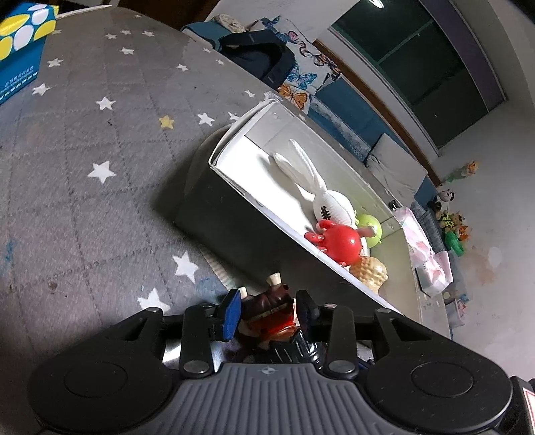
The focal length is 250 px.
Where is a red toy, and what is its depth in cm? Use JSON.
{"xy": [338, 242], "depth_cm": 24.9}
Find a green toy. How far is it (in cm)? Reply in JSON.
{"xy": [372, 243], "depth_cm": 32.2}
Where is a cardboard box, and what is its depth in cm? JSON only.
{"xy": [240, 206], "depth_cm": 14.4}
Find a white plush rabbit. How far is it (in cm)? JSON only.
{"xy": [331, 206], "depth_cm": 27.5}
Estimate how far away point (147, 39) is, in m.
0.276
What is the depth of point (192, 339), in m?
0.072
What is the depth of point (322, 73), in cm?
129.3
